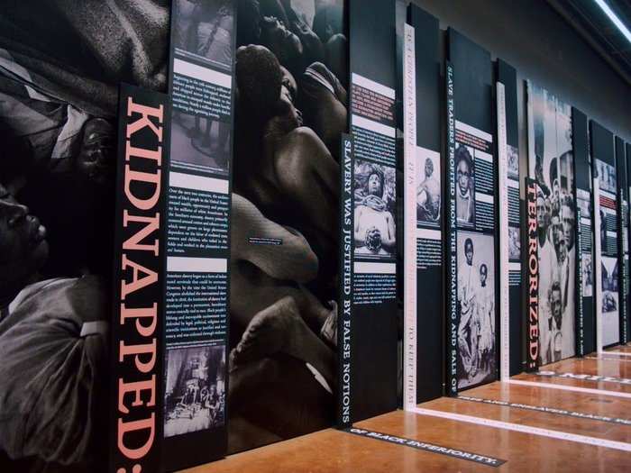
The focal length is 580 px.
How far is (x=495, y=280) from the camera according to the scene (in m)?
6.34

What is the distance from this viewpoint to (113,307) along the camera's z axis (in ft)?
9.28

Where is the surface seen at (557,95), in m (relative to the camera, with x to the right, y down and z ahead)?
(3.56, -2.07, 8.54)

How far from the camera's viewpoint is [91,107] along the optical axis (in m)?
2.91

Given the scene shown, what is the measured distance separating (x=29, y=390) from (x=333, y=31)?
3.20 m

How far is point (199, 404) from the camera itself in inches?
128

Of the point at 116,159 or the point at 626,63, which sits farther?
the point at 626,63

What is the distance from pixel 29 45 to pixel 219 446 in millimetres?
2315

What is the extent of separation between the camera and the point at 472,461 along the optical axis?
3416 millimetres

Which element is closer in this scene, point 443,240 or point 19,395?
point 19,395

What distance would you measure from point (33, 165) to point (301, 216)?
1839 millimetres

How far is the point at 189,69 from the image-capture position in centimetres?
332

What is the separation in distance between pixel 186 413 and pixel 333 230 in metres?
1.75

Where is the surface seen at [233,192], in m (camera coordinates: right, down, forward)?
(-0.50, -0.27, 3.56)

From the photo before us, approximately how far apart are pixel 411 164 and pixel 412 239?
0.66 m

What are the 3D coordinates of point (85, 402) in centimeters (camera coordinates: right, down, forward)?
(-112, 80, 281)

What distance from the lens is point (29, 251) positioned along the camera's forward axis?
104 inches

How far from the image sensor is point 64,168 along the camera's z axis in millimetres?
2789

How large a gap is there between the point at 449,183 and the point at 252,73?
2.54 meters

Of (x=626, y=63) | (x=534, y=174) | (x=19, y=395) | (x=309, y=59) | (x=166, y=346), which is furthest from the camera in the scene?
(x=626, y=63)

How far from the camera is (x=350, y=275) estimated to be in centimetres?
428

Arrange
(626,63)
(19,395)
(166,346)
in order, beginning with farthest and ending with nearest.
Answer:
(626,63), (166,346), (19,395)

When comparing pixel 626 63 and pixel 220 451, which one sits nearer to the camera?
pixel 220 451
